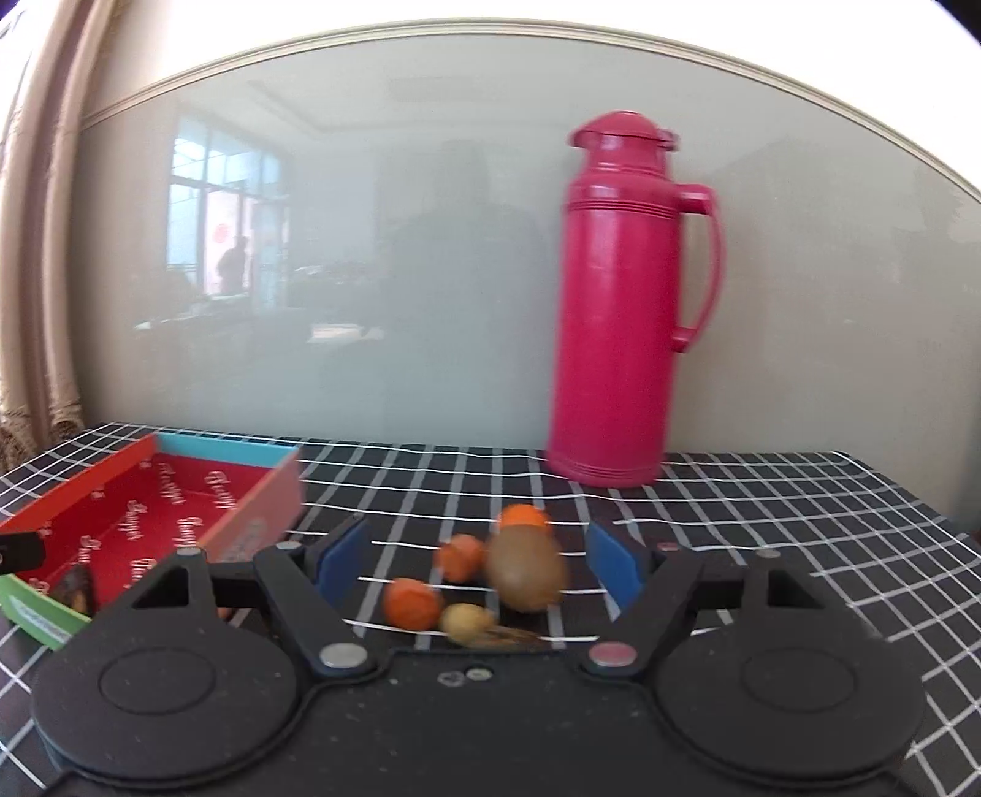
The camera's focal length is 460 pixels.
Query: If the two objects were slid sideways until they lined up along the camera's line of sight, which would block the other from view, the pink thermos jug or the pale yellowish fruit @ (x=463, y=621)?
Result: The pale yellowish fruit
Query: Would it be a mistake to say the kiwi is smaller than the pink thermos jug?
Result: No
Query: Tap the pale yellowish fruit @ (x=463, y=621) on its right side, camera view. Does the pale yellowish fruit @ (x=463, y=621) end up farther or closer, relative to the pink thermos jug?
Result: Farther
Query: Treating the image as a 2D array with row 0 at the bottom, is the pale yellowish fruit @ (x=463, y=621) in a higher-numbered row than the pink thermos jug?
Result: No
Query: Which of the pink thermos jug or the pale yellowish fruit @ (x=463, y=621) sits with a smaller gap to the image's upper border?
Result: The pink thermos jug
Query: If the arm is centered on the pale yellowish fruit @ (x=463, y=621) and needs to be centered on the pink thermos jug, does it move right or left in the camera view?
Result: Right
